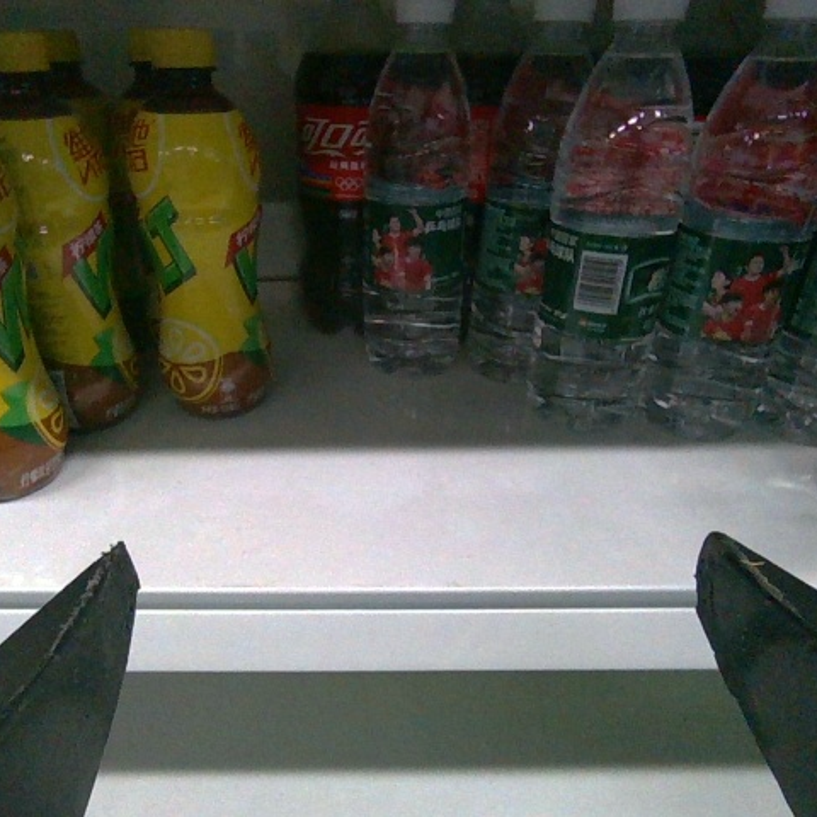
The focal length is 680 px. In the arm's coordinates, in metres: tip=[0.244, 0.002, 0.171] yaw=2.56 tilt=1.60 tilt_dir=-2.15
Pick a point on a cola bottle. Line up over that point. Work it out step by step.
Cola bottle: at (334, 169)
Where the gripper would land: below the picture
Gap right in the picture ≈ -0.018 m
Gap up in the picture ≈ 0.396 m
Picture right, in the arm's axes = (cos(yaw), sin(yaw)) = (cos(2.56), sin(2.56)) = (-0.836, 0.549)
Picture up, in the arm's axes = (-sin(yaw), cos(yaw)) = (-0.549, -0.836)
Move = gap right × picture right + gap up × picture up = -0.018 × (-0.836, 0.549) + 0.396 × (-0.549, -0.836) = (-0.202, -0.341) m
Goal = tip + move = (0.244, 0.002) + (-0.202, -0.341) = (0.042, -0.339) m
Length of the move = √((-0.202)² + (-0.341)²) = 0.396 m
Lined up to begin with (within 0.02 m)? 0.396 ≥ 0.02, so no
